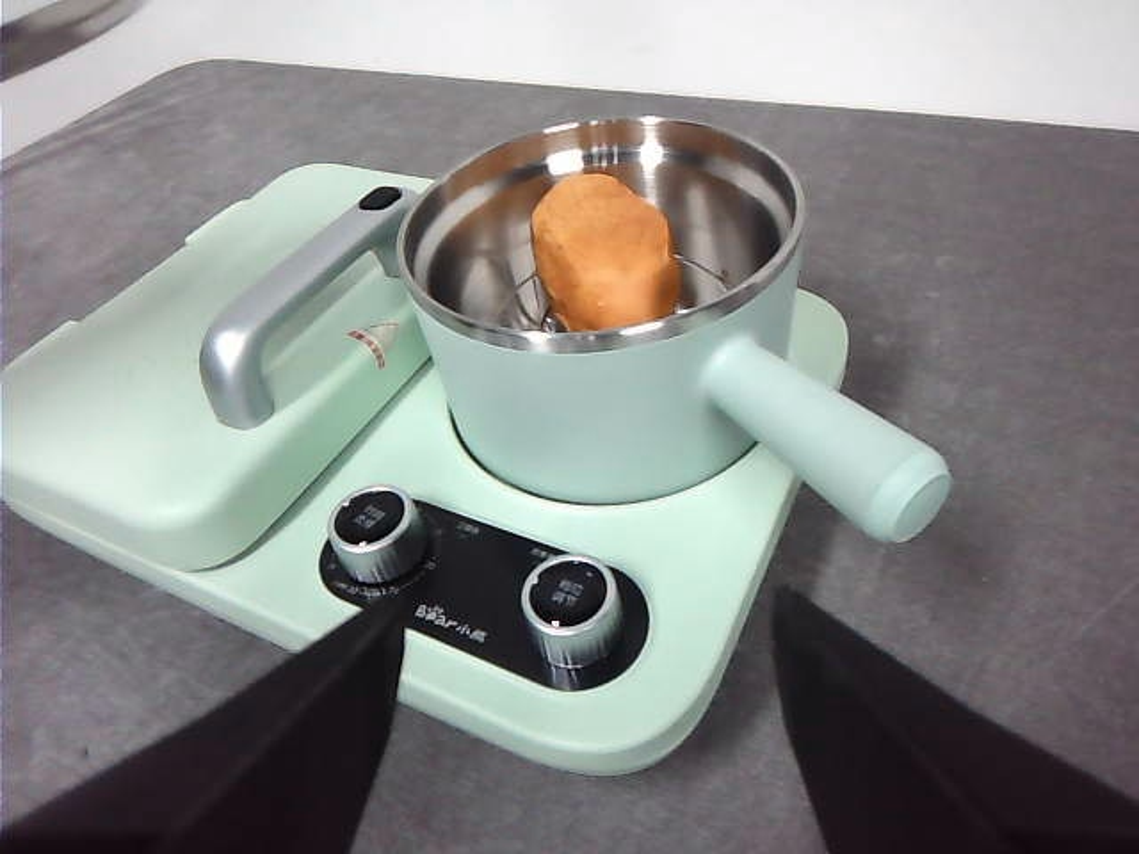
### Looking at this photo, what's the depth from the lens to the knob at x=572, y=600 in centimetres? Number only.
26.8

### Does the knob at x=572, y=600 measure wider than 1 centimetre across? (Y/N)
Y.

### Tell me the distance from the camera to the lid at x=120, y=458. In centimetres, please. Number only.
32.6

